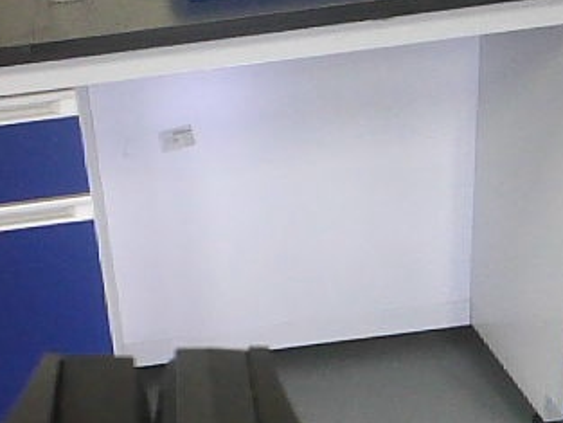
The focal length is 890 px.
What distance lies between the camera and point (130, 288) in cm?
160.4

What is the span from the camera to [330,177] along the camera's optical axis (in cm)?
159.2

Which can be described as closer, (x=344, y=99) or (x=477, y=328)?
(x=344, y=99)

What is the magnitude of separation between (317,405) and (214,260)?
31.2 centimetres

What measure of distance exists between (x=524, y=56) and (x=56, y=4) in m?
0.696

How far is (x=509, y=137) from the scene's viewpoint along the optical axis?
1471 millimetres

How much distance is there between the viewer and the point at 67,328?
1214 millimetres

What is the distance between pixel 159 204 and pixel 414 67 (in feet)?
1.617

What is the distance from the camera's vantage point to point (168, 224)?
156.7cm

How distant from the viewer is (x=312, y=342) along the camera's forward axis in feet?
5.667

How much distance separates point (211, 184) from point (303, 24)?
1.720ft

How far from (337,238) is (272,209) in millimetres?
136

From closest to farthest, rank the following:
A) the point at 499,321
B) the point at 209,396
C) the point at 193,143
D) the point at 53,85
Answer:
the point at 209,396
the point at 53,85
the point at 193,143
the point at 499,321

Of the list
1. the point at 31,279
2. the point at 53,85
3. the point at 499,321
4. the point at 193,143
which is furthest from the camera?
the point at 499,321

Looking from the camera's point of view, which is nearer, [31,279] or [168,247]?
[31,279]

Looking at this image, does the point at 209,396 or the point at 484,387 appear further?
the point at 484,387

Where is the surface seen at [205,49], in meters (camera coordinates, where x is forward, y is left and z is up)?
(1.077, 0.091, 0.198)

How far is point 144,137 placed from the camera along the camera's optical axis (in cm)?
149.1

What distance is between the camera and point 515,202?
1.492 m

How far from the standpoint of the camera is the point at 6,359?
1.211 meters

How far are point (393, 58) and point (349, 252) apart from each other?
14.40 inches

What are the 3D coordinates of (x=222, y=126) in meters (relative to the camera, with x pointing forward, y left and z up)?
(1.512, 0.100, 0.144)

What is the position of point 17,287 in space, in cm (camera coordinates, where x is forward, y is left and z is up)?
(117.0, 35.7, -10.4)
